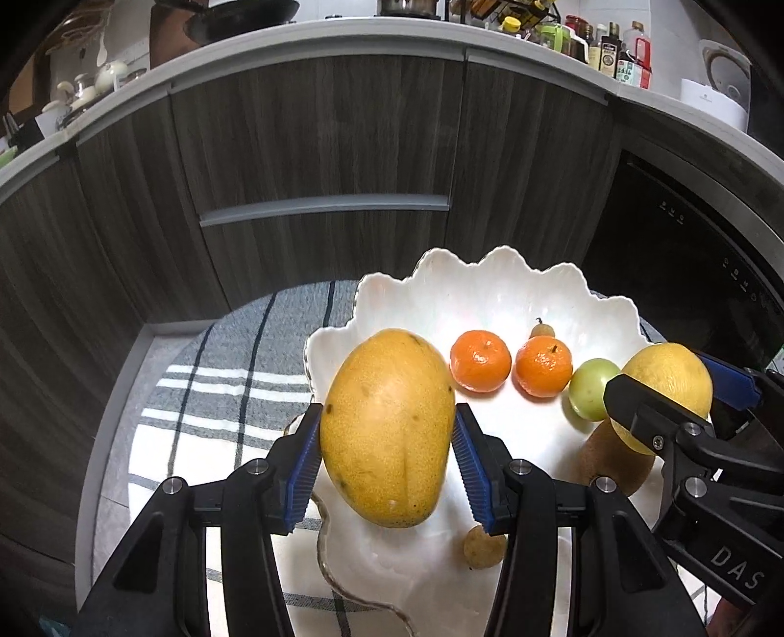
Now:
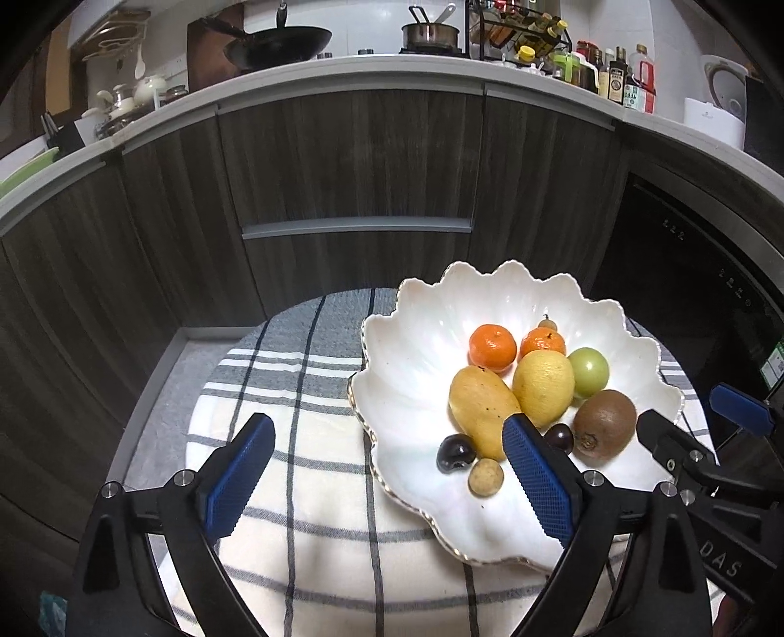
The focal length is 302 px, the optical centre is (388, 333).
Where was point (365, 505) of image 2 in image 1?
hidden
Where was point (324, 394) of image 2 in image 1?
[270, 425]
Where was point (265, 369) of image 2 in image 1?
[204, 391]
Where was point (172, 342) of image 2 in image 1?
[137, 340]
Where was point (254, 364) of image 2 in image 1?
[192, 385]
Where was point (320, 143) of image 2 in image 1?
[279, 118]
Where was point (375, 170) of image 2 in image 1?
[341, 144]
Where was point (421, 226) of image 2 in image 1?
[393, 205]
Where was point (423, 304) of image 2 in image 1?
[389, 306]
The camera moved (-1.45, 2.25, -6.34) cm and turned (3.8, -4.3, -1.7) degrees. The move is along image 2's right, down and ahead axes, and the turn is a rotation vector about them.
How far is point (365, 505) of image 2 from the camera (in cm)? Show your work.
In image 1: hidden, so can't triangulate
Depth by eye ≈ 19.2 cm
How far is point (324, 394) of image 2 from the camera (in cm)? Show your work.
In image 1: (270, 425)
Lens distortion: too large to triangulate
Depth by eye ≈ 26.5 cm
